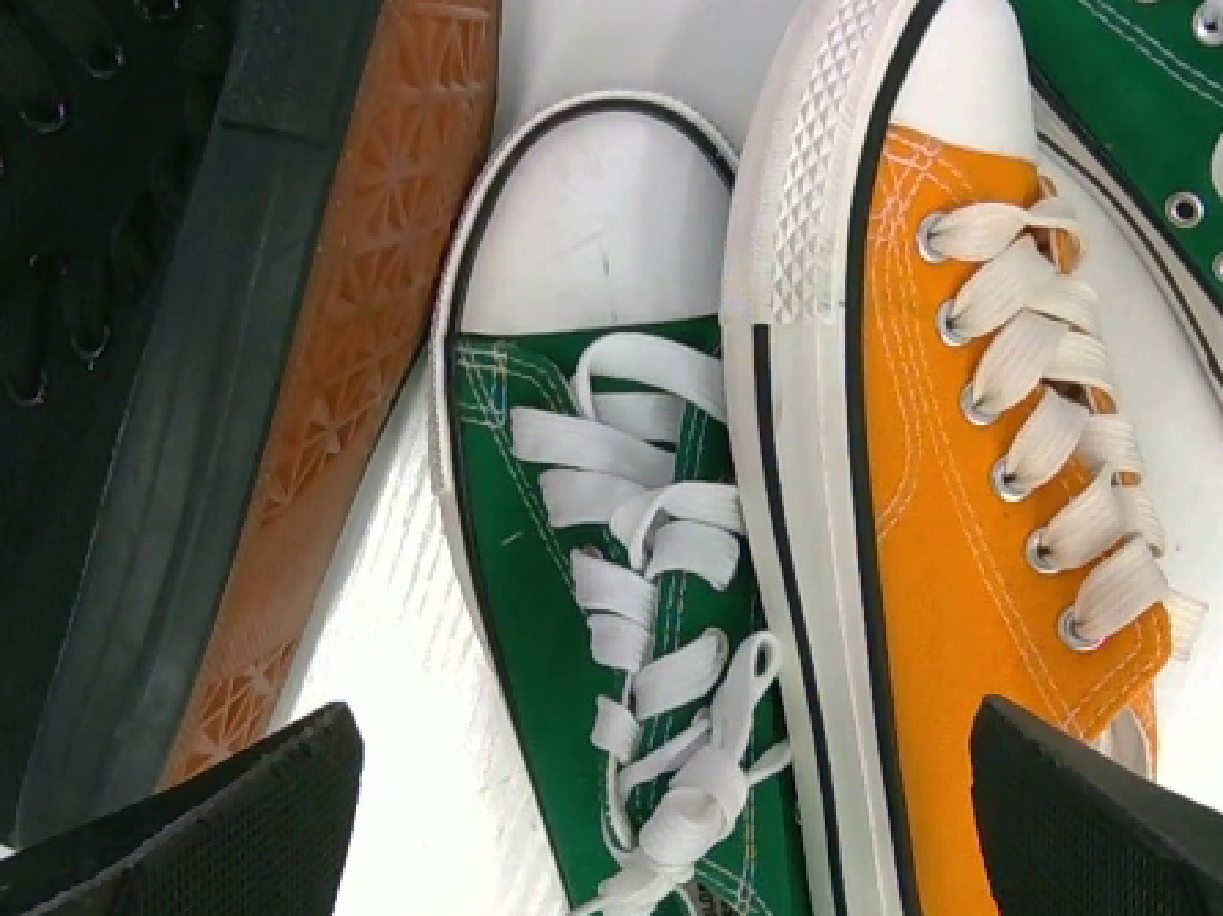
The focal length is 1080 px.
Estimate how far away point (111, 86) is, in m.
0.217
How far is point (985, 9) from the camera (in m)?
0.217
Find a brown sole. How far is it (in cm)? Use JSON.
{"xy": [423, 119], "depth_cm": 20.8}
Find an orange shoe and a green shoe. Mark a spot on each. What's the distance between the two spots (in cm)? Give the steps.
Orange shoe: pixel (955, 527), depth: about 21.8 cm
Green shoe: pixel (593, 522), depth: about 22.9 cm
Gap in the image plane: about 7.4 cm
Depth gap = 22.9 - 21.8 = 1.1 cm
Straight-line distance = sqrt(gap in the image plane^2 + depth gap^2) = sqrt(7.4^2 + 1.1^2) = 7.5 cm
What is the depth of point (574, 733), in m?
0.246
